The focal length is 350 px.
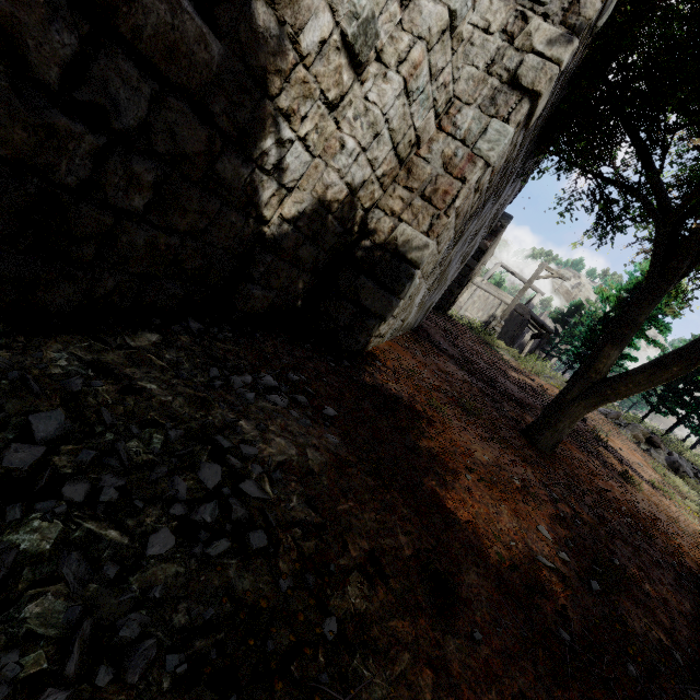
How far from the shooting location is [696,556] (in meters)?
5.25

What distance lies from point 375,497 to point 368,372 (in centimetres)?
255

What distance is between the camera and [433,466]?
340 cm

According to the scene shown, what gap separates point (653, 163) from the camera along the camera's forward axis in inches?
225

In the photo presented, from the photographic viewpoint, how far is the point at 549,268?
1778 cm

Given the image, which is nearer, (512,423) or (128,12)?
(128,12)

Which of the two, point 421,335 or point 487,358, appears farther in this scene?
point 487,358

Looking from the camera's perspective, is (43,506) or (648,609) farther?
(648,609)

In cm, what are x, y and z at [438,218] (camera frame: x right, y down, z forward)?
(116, -174, 462)

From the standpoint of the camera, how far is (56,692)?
1.04 m

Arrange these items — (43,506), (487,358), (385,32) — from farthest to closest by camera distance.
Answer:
(487,358) > (385,32) > (43,506)

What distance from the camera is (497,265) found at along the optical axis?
33531mm

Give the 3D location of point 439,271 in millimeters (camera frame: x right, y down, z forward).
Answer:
(1749, -1534, 6867)

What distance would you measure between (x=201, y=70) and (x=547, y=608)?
4355 millimetres

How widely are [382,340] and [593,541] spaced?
403cm

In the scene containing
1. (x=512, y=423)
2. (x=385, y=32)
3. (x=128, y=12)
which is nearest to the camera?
(x=128, y=12)

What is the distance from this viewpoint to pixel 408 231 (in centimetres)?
466

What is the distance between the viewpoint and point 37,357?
205 cm

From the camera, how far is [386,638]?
1.77 meters

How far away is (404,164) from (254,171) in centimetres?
240

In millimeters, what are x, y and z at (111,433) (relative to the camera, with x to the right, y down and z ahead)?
(-1275, 446, 1867)

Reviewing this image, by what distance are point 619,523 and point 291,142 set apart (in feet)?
20.3

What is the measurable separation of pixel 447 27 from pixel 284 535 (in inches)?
185
